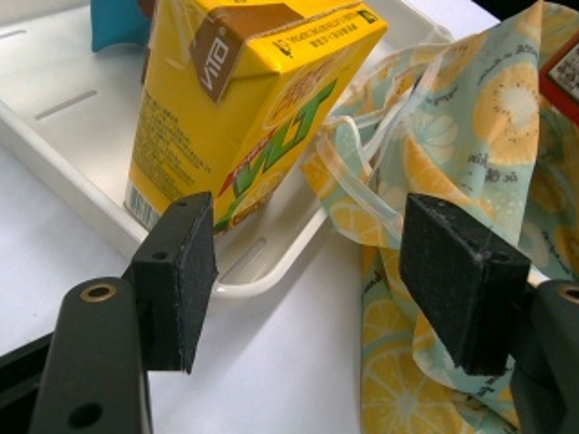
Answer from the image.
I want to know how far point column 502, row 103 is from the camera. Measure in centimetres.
16.3
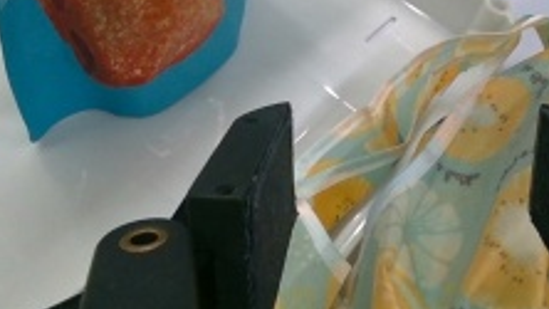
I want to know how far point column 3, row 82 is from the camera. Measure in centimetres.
26.0
